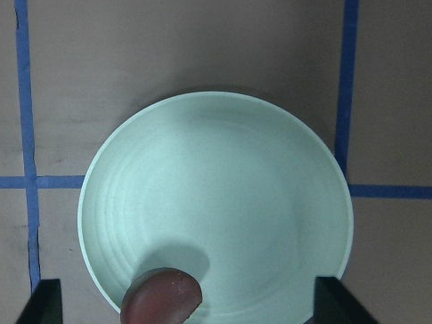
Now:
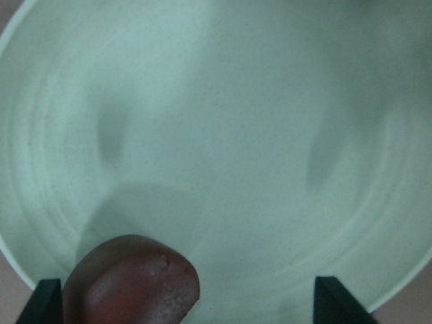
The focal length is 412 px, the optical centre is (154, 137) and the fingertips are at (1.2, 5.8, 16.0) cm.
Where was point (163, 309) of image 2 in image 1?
[180, 308]
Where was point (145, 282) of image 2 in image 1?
[166, 288]
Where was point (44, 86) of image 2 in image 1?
[113, 180]
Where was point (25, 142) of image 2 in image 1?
[102, 211]
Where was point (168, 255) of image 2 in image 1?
[184, 276]
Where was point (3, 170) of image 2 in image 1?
[91, 227]
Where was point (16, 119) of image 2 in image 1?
[98, 198]
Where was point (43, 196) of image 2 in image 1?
[112, 243]
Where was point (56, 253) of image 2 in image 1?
[119, 279]
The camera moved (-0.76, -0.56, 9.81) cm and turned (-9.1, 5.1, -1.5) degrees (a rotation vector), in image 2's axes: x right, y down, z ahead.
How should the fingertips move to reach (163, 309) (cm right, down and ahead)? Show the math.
In image 1: (180, 308)
Lens distortion: small
Corrected for the turn = (180, 308) rotated by (9.1, -5.1, 1.5) degrees = (139, 235)
Disparity in y = 235 - 309 = -74 px
Pixels from centre = 235 - 137 = 98 px
Depth = (focal length * move down - pixels from centre * move ahead) / disparity = (412 * (-0.56) - 98 * 9.81) / (-74) = (-230.72 - 961.38) / (-74) = -1192.1 / (-74) = 16.1 cm
Right of the camera = (x - centre x) * depth / focal length = (163 - 154) * 16.1 / 412 = 0.4 cm
Down from the camera = (y - centre y) * depth / focal length = (309 - 137) * 16.1 / 412 = 6.7 cm
From the fingertips = (right, down, depth) - fingertips = (0.4, 6.7, 16.1) - (1.2, 5.8, 16.0) = (-0.8, 0.9, 0.1) cm
Between the fingers? yes
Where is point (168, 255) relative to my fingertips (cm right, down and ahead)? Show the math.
In image 1: (184, 276)
Lens distortion: small
Corrected for the turn = (184, 276) rotated by (9.1, -5.1, 1.5) degrees = (144, 206)
Disparity in y = 206 - 255 = -49 px
Pixels from centre = 206 - 137 = 69 px
Depth = (focal length * move down - pixels from centre * move ahead) / disparity = (412 * (-0.56) - 69 * 9.81) / (-49) = (-230.72 - 676.89) / (-49) = -907.61 / (-49) = 18.5 cm
Right of the camera = (x - centre x) * depth / focal length = (168 - 154) * 18.5 / 412 = 0.6 cm
Down from the camera = (y - centre y) * depth / focal length = (255 - 137) * 18.5 / 412 = 5.3 cm
From the fingertips = (right, down, depth) - fingertips = (0.6, 5.3, 18.5) - (1.2, 5.8, 16.0) = (-0.6, -0.5, 2.5) cm
Between the fingers? no
